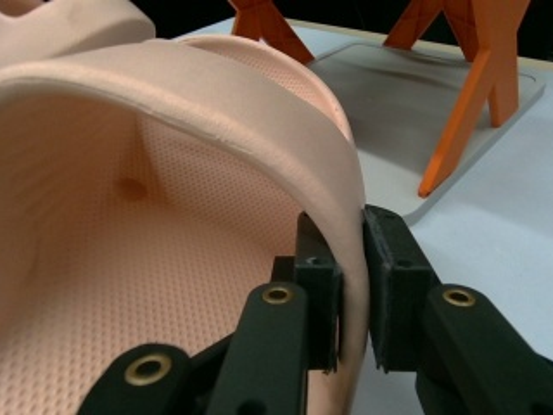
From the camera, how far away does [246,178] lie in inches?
6.85

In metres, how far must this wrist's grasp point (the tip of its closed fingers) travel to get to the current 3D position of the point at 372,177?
0.160

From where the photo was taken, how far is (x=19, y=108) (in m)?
0.097

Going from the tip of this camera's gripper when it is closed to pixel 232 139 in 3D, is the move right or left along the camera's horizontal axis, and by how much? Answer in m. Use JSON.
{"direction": "left", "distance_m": 0.027}

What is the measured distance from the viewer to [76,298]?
14.6 cm

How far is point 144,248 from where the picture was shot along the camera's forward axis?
0.173 m

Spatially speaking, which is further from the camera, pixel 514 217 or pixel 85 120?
pixel 514 217

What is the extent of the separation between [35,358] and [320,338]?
0.096 metres

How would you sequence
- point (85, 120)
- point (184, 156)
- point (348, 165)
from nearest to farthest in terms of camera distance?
point (348, 165), point (85, 120), point (184, 156)

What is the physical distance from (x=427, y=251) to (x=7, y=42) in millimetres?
243

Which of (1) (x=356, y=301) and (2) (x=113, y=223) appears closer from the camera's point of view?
(1) (x=356, y=301)

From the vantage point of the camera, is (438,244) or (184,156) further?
(438,244)

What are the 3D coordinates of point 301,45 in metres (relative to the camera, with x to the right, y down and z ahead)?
(0.028, -0.179, 0.413)

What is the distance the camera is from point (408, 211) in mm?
229

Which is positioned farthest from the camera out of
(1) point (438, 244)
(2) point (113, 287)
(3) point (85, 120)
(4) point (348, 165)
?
(1) point (438, 244)

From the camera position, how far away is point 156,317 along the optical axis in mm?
155

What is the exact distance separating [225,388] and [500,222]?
22.8cm

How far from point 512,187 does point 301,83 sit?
0.564 feet

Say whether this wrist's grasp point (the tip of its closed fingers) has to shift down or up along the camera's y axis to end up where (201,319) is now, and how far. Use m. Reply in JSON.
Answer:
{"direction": "down", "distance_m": 0.040}

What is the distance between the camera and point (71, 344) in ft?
0.428

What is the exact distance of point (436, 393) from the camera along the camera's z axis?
6.5cm

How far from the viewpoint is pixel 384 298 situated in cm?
7.3

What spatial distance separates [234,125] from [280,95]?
25 mm

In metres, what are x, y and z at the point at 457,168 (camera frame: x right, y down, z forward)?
(0.126, -0.027, 0.252)

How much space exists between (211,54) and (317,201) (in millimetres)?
51

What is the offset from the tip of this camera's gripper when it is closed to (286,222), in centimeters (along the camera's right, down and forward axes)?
(-1.4, 0.0, 6.1)

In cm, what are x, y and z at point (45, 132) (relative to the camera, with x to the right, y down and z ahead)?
(-6.7, -2.2, 11.5)
